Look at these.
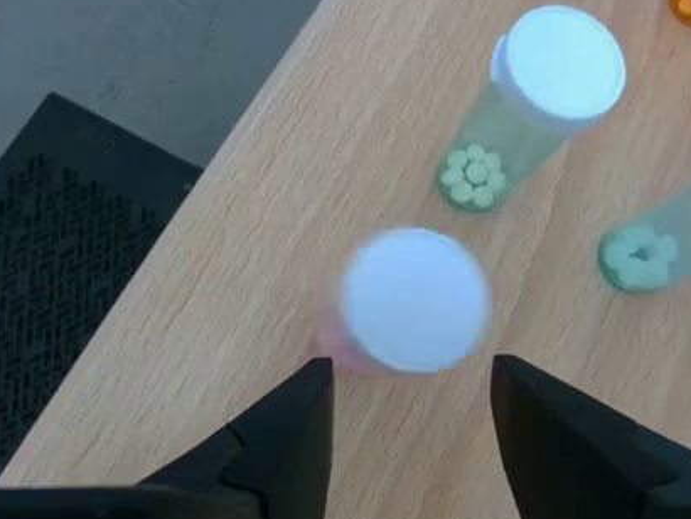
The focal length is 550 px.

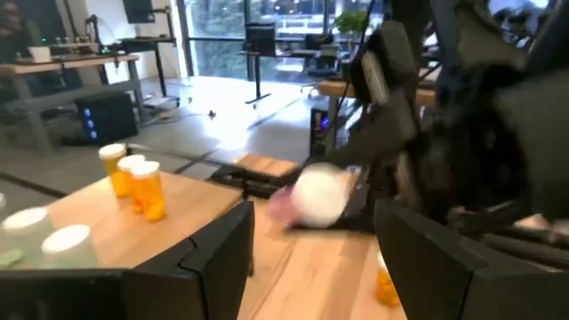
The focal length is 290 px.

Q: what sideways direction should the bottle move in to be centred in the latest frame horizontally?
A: right
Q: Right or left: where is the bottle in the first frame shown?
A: right
